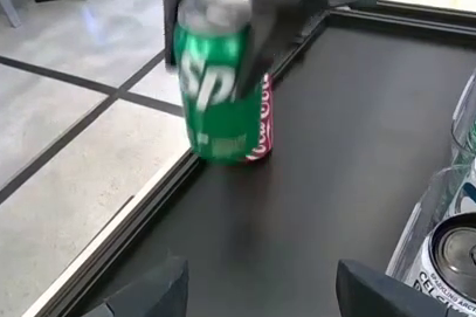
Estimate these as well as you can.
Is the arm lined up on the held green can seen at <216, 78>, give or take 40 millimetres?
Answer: no
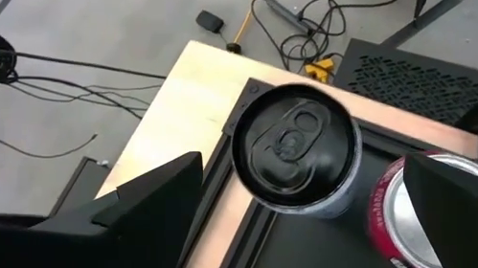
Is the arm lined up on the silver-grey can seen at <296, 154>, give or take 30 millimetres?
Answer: yes
